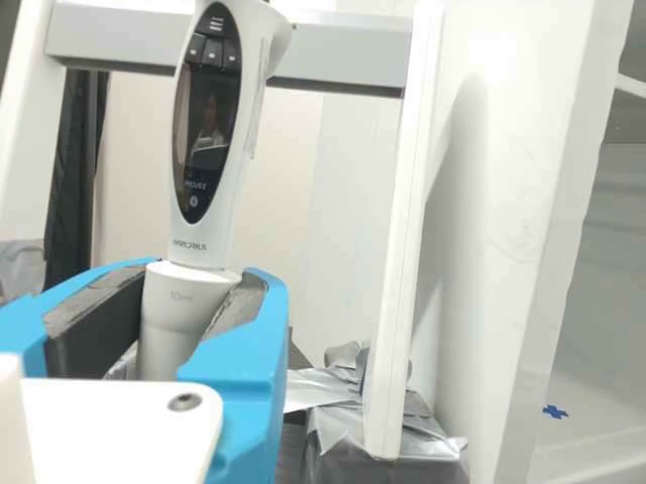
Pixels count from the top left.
Pick the nearer of the pipette @ (208, 191) and the spot at (530, 283).
A: the spot at (530, 283)
B: the pipette @ (208, 191)
B: the pipette @ (208, 191)
Now find how far the pipette @ (208, 191) is from the spot at (306, 297).
A: 450 millimeters
B: 231 millimeters
A: 450 millimeters
Looking at this photo, what's the depth of the spot at (403, 203)?
A: 163 millimeters
B: 275 millimeters
B: 275 millimeters
